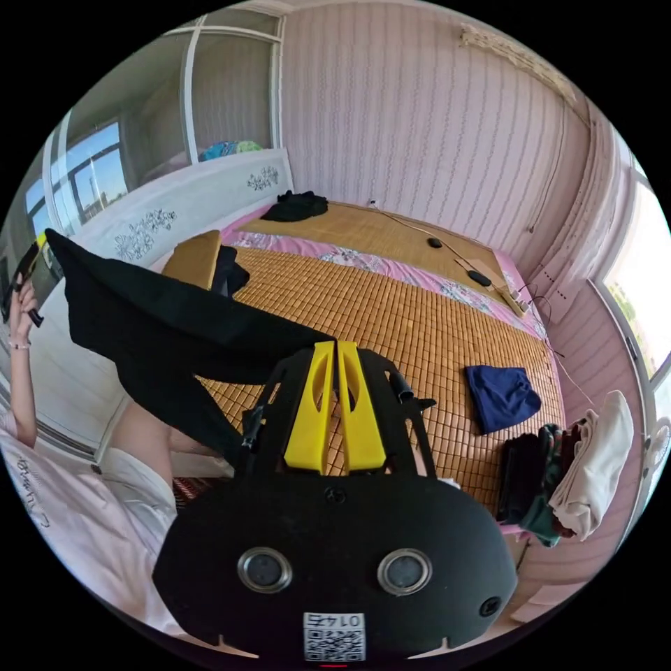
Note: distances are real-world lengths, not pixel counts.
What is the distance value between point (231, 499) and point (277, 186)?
7.245 ft

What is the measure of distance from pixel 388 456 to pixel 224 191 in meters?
1.774

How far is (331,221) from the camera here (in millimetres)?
1353

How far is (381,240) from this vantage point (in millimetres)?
1201

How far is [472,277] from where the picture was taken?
3.344 feet

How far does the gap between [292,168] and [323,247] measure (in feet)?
4.524

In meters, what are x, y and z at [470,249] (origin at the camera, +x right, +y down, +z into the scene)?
(1.102, -0.765, 1.294)

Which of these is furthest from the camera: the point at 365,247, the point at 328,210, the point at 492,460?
the point at 328,210

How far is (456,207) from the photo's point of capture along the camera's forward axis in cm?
134.8

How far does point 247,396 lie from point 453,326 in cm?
84.8

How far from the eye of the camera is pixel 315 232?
1228 mm

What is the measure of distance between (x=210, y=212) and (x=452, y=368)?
68.44 inches

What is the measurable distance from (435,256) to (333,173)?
1325 millimetres

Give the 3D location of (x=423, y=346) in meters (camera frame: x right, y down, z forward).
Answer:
(0.325, 0.014, 0.702)

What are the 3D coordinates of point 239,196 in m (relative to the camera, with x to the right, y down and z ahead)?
(-0.790, -1.176, 1.212)

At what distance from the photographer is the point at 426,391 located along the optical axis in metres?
0.595

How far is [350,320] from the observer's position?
2.493 ft

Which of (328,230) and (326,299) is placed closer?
(326,299)

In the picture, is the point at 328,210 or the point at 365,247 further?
the point at 328,210

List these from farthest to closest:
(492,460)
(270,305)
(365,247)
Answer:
(365,247), (270,305), (492,460)

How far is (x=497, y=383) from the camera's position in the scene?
58.1 cm

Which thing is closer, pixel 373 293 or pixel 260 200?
pixel 373 293

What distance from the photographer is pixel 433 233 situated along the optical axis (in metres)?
1.383
